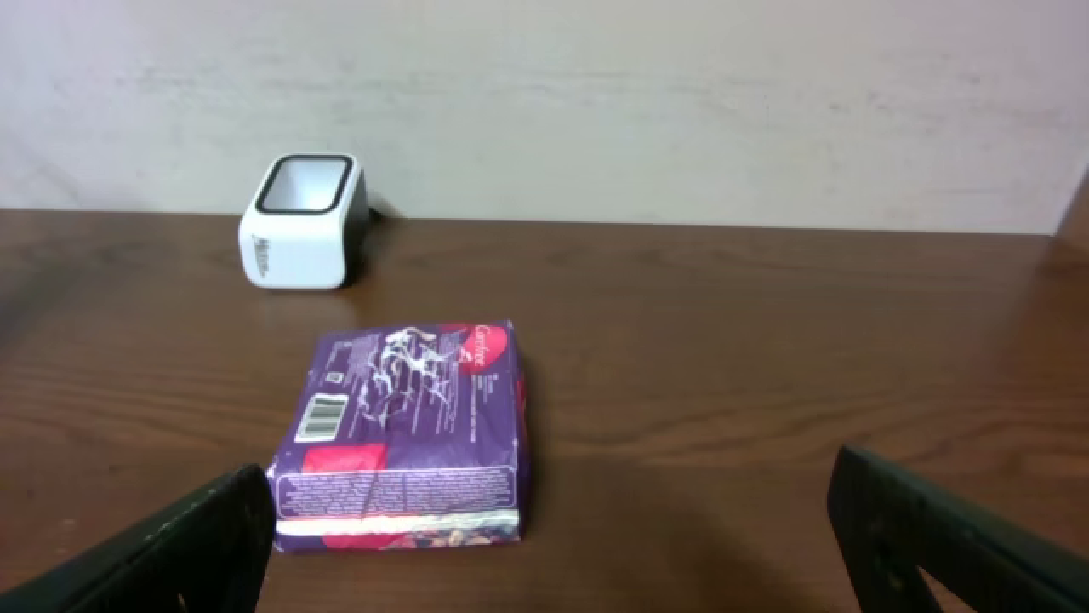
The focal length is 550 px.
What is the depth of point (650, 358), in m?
0.399
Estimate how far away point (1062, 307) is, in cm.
46.5
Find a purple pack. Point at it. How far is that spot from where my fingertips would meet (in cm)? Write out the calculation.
Where the fingertips would meet: pixel (538, 507), depth ≈ 9.5 cm
Purple pack: pixel (399, 469), depth ≈ 24.3 cm
Ahead = object depth − fingertip depth = 24.3 − 9.5 = 14.8 cm
Right of the fingertips ≈ -6.2 cm
Down from the fingertips ≈ 3.8 cm
Distance = √(ahead² + right² + down²) = √(14.8² + (-6.2)² + 3.8²) = 16.5 cm
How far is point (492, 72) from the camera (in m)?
0.529
